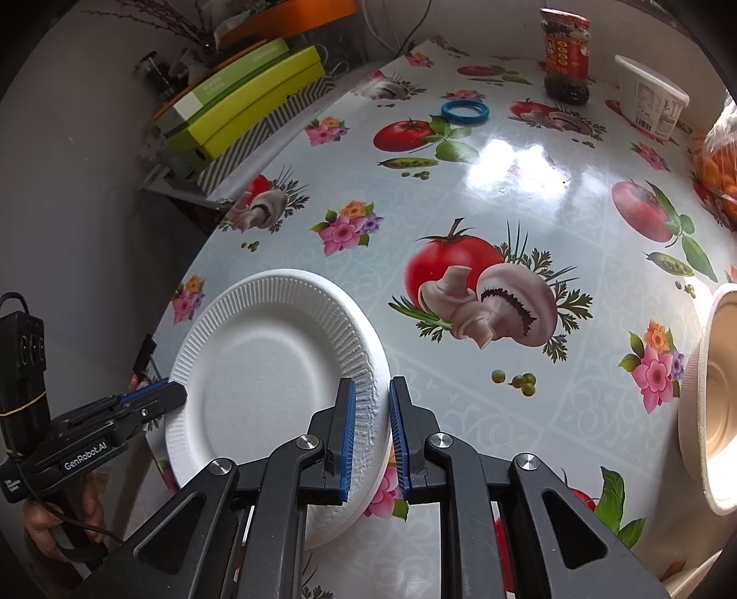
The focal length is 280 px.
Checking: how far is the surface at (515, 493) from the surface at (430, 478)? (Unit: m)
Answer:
approx 0.026 meters
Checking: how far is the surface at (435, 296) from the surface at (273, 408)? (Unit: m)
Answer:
approx 0.118 meters
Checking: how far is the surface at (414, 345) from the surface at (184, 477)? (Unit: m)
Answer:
approx 0.179 meters
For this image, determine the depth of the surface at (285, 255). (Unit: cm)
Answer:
Roughly 22.7 centimeters.
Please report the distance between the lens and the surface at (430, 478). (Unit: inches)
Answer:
Roughly 2.7 inches from the viewpoint.
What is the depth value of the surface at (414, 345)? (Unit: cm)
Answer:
Roughly 16.0 centimeters from the viewpoint.
